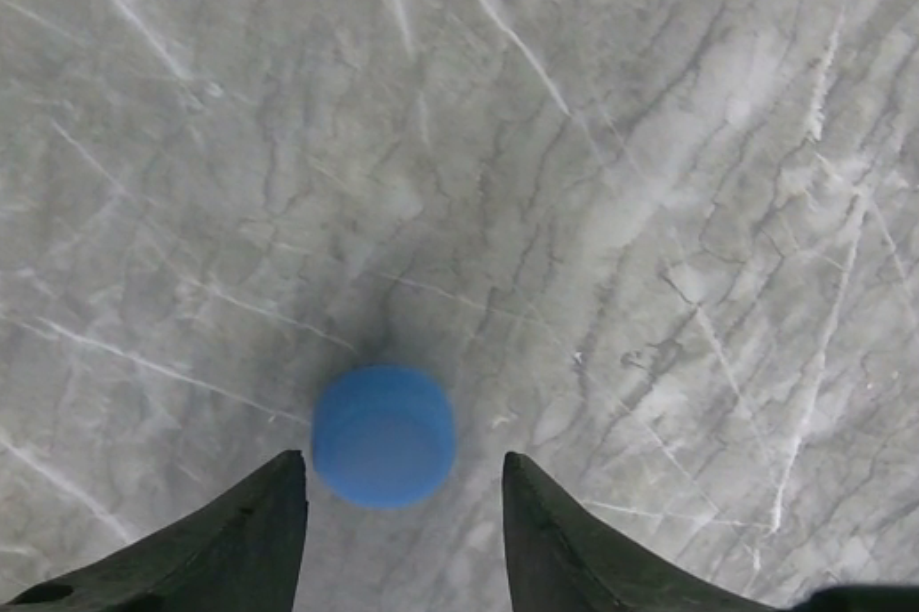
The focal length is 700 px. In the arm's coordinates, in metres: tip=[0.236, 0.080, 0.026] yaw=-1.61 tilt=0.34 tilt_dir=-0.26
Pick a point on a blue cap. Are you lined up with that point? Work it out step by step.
Blue cap: pixel (383, 420)
Where the gripper would land: (400, 459)
Gap right in the image ≈ -0.003 m
Gap up in the image ≈ 0.011 m
Image right, in the arm's axes = (cos(yaw), sin(yaw)) = (cos(-1.61), sin(-1.61)) = (-0.039, -0.999)
Image up, in the arm's axes = (-sin(yaw), cos(yaw)) = (0.999, -0.039)
Move = gap right * image right + gap up * image up = -0.003 * (-0.039, -0.999) + 0.011 * (0.999, -0.039) = (0.011, 0.003) m
Goal = tip + move = (0.236, 0.080) + (0.011, 0.003) = (0.247, 0.083) m
Length of the move = sqrt(0.011^2 + 0.003^2) = 0.011 m
Lined up (within 0.02 m)? 0.011 < 0.02, so yes
